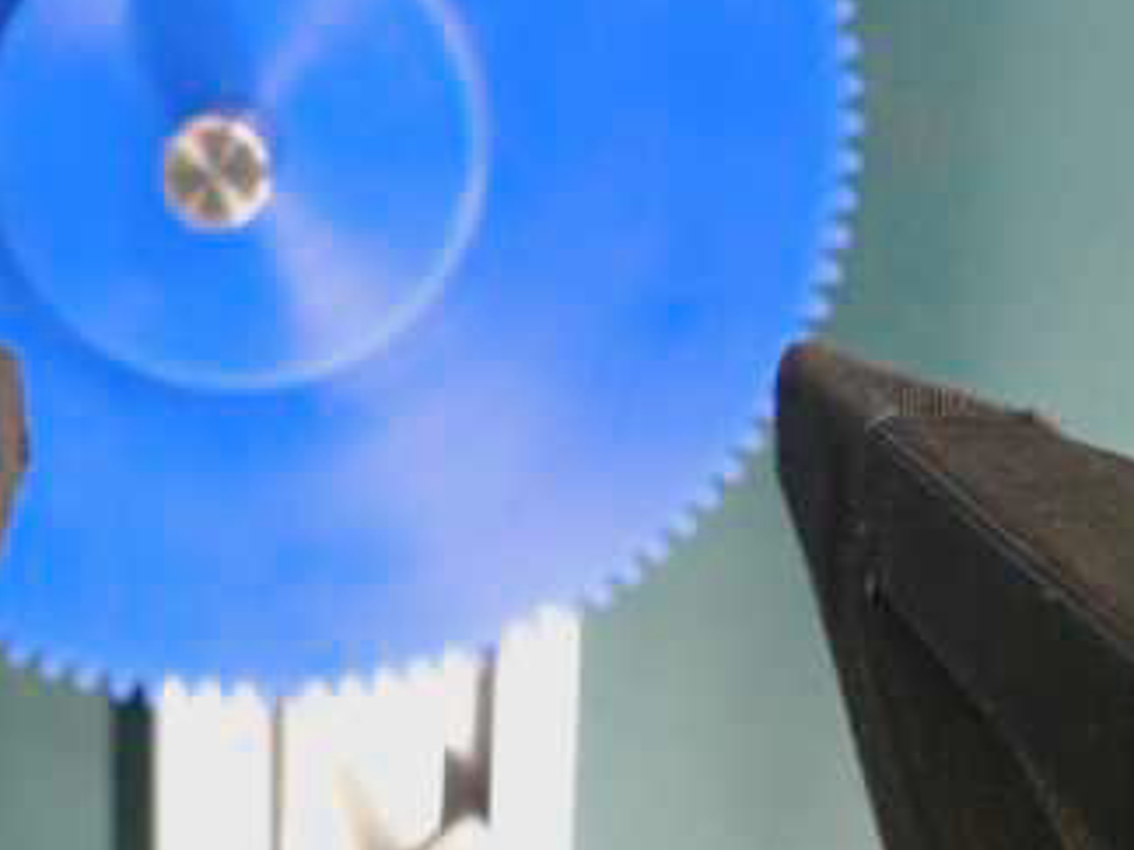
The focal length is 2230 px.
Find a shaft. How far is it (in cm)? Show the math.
Location: (211, 169)
Edge pixels: (218, 113), (218, 229)
Size in pixels = 229 - 113 = 116 px
Physical size ~ 1.3 cm
Depth = focal length * physical size / size in pixels = 2230 * 1.3 / 116 = 25.0 cm
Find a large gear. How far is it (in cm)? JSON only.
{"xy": [239, 96], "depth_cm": 27.0}
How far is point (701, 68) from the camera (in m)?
0.278
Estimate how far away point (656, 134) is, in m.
0.279
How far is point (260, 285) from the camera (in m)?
0.275
